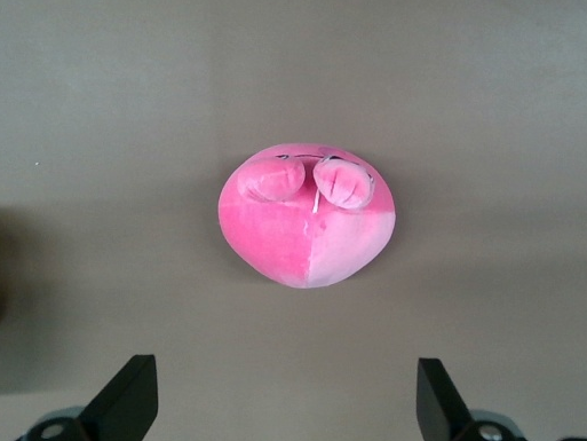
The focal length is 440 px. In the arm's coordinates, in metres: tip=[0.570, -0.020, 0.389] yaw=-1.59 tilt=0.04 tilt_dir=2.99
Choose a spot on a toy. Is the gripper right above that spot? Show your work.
Toy: at (307, 211)
Going straight down, the gripper lands at: (307, 232)
Offset right in the image ≈ 0.000 m
Offset up in the image ≈ 0.020 m
Image right, in the arm's axes = (cos(yaw), sin(yaw)) = (cos(-1.59), sin(-1.59)) = (-0.019, -1.000)
Image up, in the arm's axes = (-sin(yaw), cos(yaw)) = (1.000, -0.019)
Move = offset right × image right + offset up × image up = 0.000 × (-0.019, -1.000) + 0.020 × (1.000, -0.019) = (0.020, 0.000) m
Target = tip + move = (0.570, -0.020) + (0.020, 0.000) = (0.590, -0.020) m
Distance to move = √(0.020² + 0.000²) = 0.02000 m
Lined up (within 0.02 m)? 0.02000 ≥ 0.02, so no
